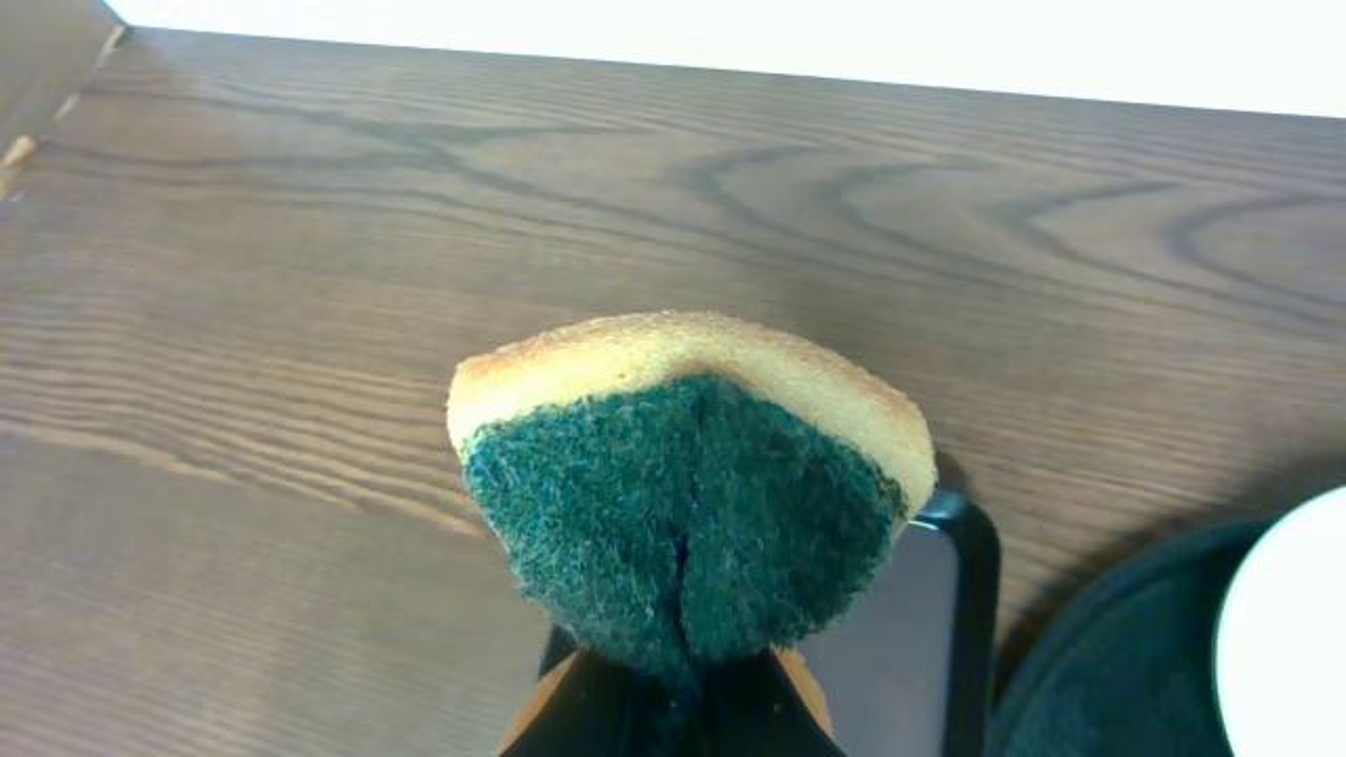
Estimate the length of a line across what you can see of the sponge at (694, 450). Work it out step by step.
Real size ≈ 4.2 cm
Opposite edges: (632, 315), (785, 647)
Size in pixels = sqrt((785 - 632)^2 + (647 - 315)^2) = 366 px
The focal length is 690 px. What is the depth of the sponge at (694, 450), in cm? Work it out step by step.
Distance from the camera = focal length * real size / size in pixels = 690 * 4.2 / 366 = 7.9 cm
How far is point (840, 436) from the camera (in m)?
0.075
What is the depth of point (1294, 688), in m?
0.292
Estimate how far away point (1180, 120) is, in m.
0.428
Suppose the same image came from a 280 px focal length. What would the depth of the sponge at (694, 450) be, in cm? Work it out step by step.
Distance from the camera = focal length * real size / size in pixels = 280 * 4.2 / 366 = 3.2 cm
